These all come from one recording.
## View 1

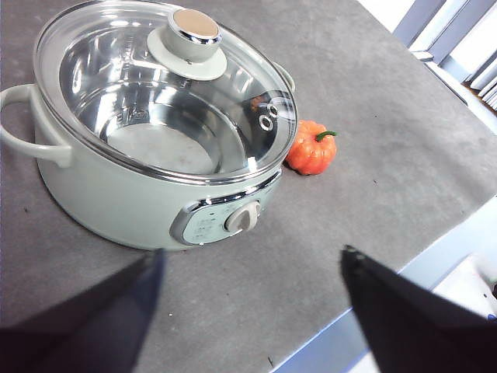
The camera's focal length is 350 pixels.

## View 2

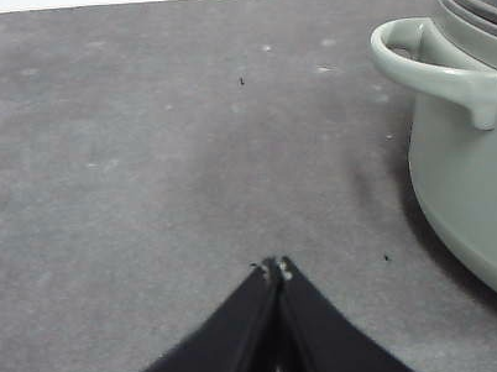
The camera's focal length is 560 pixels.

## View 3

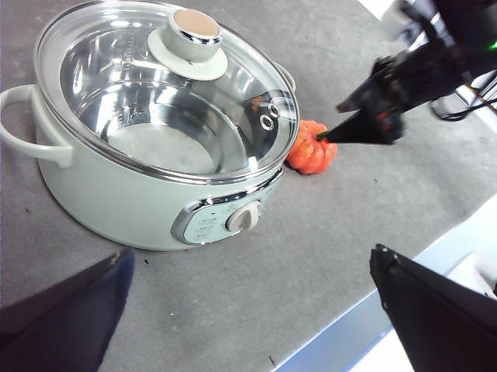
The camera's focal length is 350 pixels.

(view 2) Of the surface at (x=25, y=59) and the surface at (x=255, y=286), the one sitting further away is the surface at (x=25, y=59).
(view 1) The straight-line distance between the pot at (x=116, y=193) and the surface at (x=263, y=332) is 202 mm.
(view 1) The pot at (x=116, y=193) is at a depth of 284 mm.
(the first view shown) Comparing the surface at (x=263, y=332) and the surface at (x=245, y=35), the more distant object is the surface at (x=245, y=35).
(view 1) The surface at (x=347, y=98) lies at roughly 700 mm from the camera.
